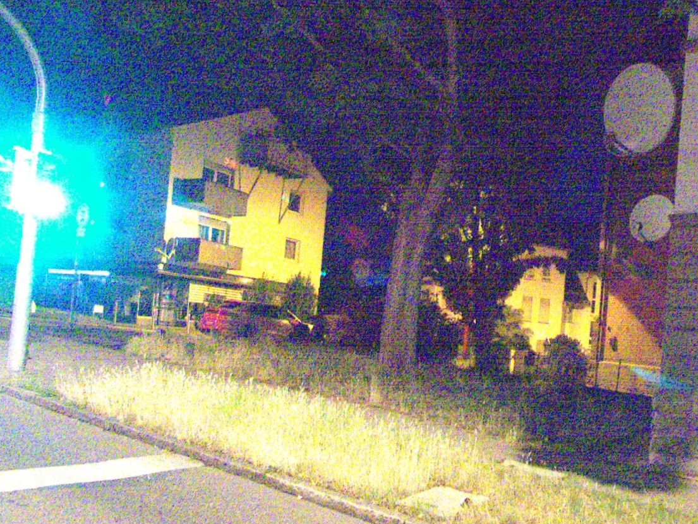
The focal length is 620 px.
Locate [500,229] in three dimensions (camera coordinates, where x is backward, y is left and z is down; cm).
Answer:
(-2314, -574, -119)

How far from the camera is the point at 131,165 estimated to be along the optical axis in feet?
110

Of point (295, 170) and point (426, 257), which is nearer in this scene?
point (426, 257)

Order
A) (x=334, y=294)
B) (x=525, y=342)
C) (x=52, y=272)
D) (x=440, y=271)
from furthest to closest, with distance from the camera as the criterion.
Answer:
1. (x=334, y=294)
2. (x=525, y=342)
3. (x=52, y=272)
4. (x=440, y=271)

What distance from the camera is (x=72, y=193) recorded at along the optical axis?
119 feet

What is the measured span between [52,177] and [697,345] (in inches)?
364

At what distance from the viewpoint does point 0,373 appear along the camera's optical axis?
9861 millimetres

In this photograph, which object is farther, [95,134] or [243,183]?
[95,134]

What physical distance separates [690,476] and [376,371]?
619 cm

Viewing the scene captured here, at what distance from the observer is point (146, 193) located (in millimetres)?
32343

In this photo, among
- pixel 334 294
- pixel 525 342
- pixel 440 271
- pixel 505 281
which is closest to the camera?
pixel 505 281

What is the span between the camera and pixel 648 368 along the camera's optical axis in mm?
18619

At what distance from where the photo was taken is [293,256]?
38045 millimetres

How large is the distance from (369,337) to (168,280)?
15745mm

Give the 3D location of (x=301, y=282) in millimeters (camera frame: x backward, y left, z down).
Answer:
(-33413, 2371, 1061)

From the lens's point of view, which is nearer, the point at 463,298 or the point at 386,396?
the point at 386,396

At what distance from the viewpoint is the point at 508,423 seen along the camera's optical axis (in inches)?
353

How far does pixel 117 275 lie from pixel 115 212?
3.15 meters

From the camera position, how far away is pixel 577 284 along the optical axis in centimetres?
4249

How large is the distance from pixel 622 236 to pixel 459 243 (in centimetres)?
575

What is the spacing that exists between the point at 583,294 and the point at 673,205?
36.4 meters

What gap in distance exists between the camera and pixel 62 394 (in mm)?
8117

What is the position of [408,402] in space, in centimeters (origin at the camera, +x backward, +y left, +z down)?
(-981, -95, 217)
